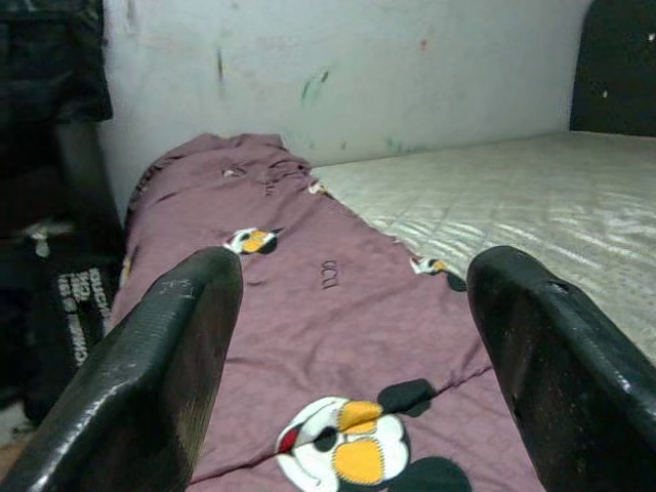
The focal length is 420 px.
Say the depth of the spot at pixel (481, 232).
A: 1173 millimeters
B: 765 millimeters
B
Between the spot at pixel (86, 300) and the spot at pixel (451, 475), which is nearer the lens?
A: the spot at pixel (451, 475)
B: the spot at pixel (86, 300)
A
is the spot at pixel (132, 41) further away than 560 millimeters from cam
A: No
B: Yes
B
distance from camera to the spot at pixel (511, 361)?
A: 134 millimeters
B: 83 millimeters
B
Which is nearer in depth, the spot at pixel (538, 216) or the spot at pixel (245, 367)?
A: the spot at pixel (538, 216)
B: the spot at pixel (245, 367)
B
